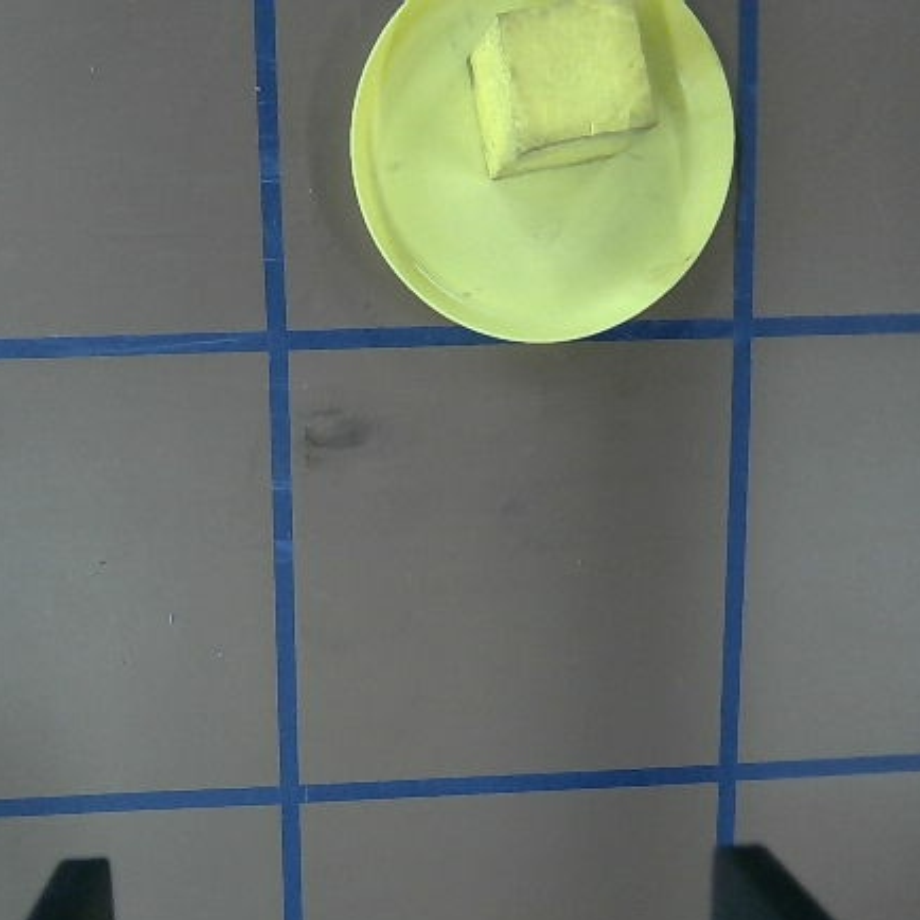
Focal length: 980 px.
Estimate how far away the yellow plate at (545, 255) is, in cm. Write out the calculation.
Real size ≈ 18.3 cm
Opposite edges: (352, 170), (730, 170)
Apparent size = 730 - 352 = 378 px
Distance = focal length × real size / apparent size = 980 × 18.3 / 378 = 47.4 cm
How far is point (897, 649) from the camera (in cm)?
53.5
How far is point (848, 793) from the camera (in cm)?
54.5
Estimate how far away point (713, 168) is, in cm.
47.7
